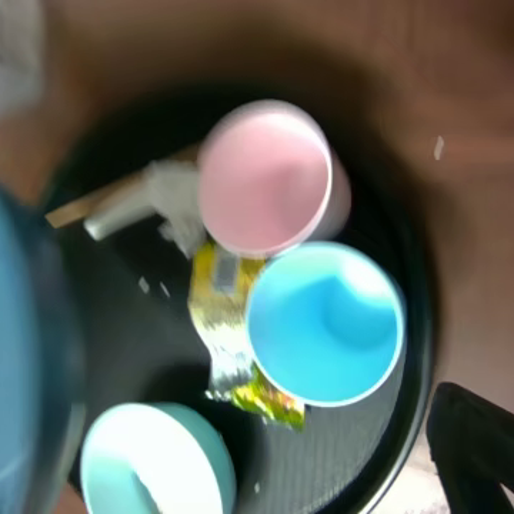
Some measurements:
Is the light-blue cup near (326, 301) inside a full-height crop that spans from the image's right edge to the gripper?
1) yes
2) no
1

To nudge the light-blue cup with the gripper, which way should the gripper head, right or left, from the camera's view?
1) left
2) right
2

